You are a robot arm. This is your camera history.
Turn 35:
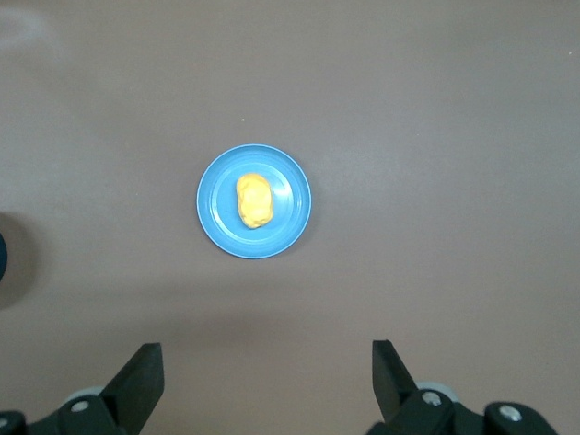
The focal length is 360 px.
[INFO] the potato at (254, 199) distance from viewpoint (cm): 59.0
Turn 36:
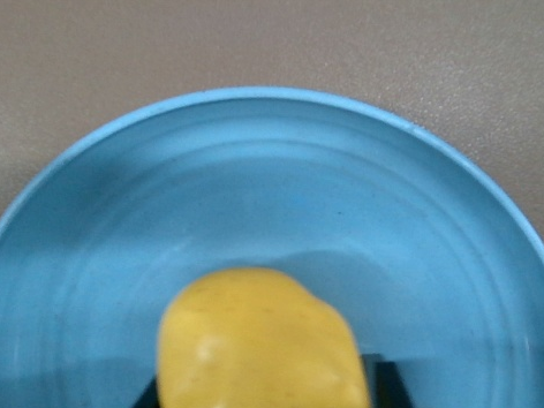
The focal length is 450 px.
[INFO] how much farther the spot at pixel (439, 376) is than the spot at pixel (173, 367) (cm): 2.1
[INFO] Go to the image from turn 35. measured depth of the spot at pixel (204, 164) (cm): 63.7
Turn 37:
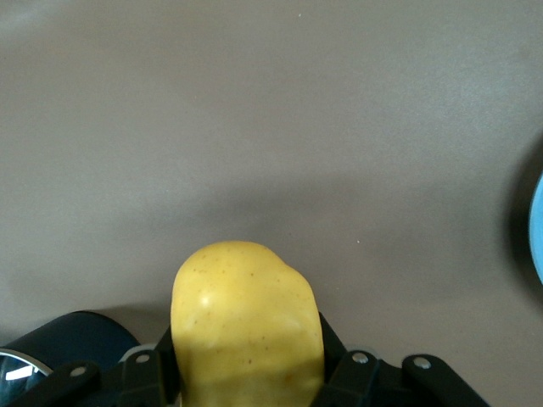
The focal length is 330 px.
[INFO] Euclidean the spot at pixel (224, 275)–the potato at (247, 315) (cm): 1.6
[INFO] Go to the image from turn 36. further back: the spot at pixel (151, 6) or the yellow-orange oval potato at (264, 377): spot at pixel (151, 6)
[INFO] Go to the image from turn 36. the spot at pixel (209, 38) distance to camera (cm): 14.8
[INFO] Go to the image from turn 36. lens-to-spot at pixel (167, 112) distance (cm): 12.9
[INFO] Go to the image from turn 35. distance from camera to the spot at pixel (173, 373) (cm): 63.5
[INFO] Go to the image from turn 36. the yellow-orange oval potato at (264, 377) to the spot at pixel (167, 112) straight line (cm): 7.7
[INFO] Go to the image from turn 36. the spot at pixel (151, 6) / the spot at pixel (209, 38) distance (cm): 2.1
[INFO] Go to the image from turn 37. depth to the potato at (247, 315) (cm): 11.3
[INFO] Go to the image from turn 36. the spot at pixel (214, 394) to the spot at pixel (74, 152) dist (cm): 7.8
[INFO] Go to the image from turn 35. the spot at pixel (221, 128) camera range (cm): 63.7
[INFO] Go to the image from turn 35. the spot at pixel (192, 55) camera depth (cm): 63.6
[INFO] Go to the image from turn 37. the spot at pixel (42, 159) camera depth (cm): 34.0
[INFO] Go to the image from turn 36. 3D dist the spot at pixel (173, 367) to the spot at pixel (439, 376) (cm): 8.5
